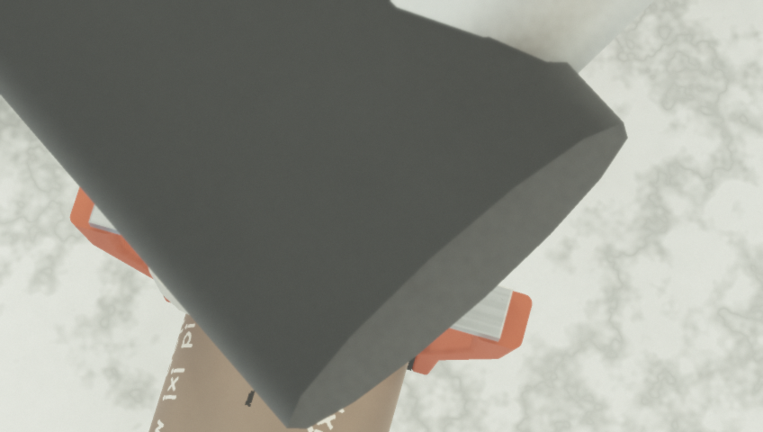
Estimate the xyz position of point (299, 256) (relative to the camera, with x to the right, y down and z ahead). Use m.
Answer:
(-0.016, 0.008, 0.382)

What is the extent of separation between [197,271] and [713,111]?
0.49 meters

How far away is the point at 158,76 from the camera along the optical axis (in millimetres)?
390

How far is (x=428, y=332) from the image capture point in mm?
449

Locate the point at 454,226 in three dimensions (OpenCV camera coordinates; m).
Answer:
(0.014, 0.002, 0.375)

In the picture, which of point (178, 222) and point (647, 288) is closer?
point (178, 222)

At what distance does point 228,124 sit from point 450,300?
0.245ft

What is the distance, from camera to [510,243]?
430 mm

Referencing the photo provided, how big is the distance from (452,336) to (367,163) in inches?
9.23

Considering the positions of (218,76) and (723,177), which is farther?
(723,177)

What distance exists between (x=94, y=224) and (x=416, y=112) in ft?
0.68

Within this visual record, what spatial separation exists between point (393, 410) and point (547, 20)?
0.28m

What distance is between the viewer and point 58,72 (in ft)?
1.32

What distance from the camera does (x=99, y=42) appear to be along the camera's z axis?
394mm

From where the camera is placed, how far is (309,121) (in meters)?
0.38

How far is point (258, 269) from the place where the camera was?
1.273 ft

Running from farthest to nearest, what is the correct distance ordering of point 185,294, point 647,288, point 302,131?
point 647,288, point 185,294, point 302,131

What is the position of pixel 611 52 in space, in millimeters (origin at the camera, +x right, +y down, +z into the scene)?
(100, -71, 863)

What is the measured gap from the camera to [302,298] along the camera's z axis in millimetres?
384

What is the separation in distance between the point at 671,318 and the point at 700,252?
3.1cm

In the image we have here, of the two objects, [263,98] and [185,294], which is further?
[185,294]

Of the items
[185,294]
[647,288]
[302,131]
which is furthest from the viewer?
[647,288]

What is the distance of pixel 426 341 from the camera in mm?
457
